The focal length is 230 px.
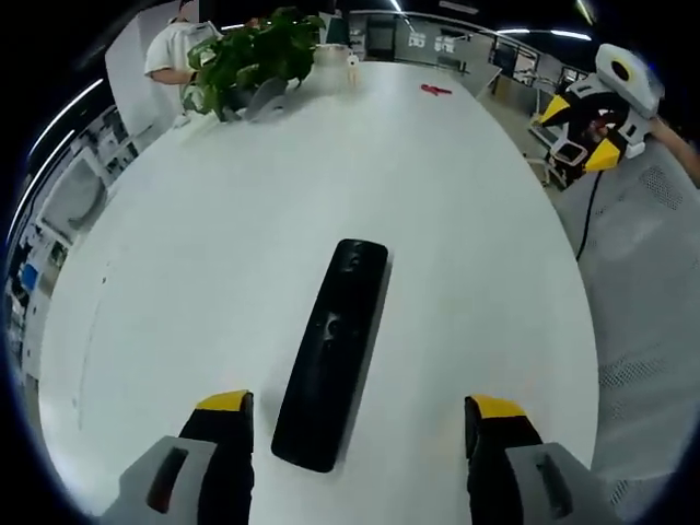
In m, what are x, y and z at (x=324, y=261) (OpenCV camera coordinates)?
(-0.029, -0.016, 0.171)

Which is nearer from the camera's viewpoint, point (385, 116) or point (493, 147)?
point (493, 147)

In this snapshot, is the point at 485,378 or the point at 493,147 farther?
the point at 493,147

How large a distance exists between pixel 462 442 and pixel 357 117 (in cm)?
43.8

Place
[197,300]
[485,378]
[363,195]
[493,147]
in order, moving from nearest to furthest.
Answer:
[485,378] < [197,300] < [363,195] < [493,147]

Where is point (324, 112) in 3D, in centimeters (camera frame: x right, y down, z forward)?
(-7.1, -31.9, 34.0)

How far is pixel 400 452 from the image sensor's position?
0.107m

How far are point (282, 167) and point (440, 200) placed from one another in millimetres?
184

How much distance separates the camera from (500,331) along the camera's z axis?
141 millimetres

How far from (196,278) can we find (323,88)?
607mm

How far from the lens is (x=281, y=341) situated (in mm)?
141

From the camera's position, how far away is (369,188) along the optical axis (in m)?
0.213

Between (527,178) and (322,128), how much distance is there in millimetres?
318

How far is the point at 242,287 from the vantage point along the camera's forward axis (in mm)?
162

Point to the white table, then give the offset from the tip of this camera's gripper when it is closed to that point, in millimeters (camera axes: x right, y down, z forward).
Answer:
(219,252), offset (-128, -79, 56)

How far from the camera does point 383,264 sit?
15.4 centimetres

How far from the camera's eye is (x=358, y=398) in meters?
0.124

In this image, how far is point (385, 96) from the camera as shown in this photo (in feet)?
1.292
